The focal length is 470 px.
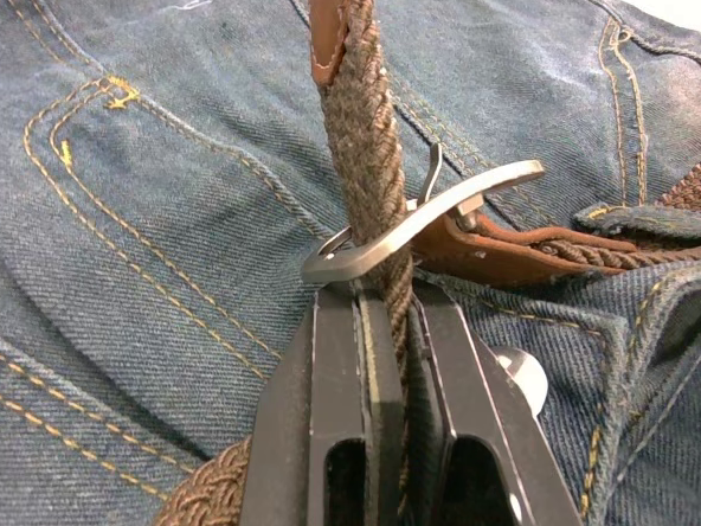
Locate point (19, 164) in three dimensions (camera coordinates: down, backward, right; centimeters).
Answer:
(-2.6, -12.4, -8.8)

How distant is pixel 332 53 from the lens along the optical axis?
0.079 m

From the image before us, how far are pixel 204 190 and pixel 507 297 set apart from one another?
8.0cm

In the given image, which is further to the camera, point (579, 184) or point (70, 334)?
point (579, 184)

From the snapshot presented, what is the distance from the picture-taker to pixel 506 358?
8.5 cm

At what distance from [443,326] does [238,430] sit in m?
0.044

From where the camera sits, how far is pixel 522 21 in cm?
21.5

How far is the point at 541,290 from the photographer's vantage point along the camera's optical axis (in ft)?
0.321

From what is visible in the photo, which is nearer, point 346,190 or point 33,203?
point 346,190

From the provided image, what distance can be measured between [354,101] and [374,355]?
0.137 ft

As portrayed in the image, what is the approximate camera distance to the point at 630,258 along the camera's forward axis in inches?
3.82

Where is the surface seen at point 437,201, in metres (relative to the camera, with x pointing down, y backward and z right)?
(-0.010, -0.077, 0.014)

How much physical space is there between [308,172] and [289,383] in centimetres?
7.9

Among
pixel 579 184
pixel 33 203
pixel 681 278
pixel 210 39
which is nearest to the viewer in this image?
pixel 681 278

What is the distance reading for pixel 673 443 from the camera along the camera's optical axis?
0.090 m

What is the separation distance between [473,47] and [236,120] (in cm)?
11.2

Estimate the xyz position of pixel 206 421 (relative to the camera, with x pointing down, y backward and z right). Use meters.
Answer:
(0.030, -0.088, -0.027)

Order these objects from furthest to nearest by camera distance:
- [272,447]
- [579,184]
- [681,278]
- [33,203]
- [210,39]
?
[210,39], [579,184], [33,203], [681,278], [272,447]

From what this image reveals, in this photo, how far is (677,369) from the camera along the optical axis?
0.320 ft

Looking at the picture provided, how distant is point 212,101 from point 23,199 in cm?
6.3

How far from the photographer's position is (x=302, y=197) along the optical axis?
126 mm

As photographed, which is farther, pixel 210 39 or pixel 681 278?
pixel 210 39

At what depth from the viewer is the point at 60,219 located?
4.45 inches
